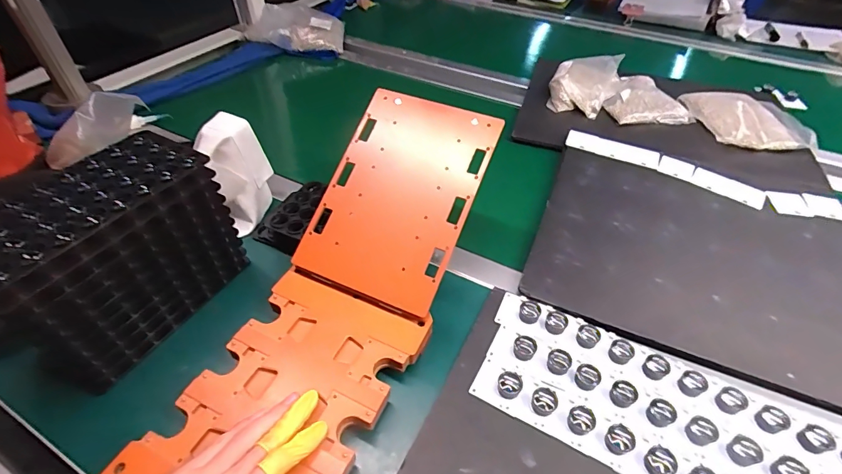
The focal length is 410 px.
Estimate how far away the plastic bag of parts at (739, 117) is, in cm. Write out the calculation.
Edge pixels: (683, 104), (814, 132)
True size ≈ 24.2 cm
Size in pixels = √((814 − 683)² + (132 − 104)²) = 134 px
Depth = focal length × true size ÷ size in pixels = 410 × 24.2 ÷ 134 = 74.0 cm
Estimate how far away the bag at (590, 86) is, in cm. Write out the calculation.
Edge pixels: (548, 85), (620, 85)
True size ≈ 14.0 cm
Size in pixels = 620 − 548 = 72 px
Depth = focal length × true size ÷ size in pixels = 410 × 14.0 ÷ 72 = 79.7 cm
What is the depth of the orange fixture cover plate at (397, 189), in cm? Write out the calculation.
Edge pixels: (435, 101), (356, 293)
True size ≈ 22.8 cm
Size in pixels = √((435 − 356)² + (293 − 101)²) = 208 px
Depth = focal length × true size ÷ size in pixels = 410 × 22.8 ÷ 208 = 44.9 cm
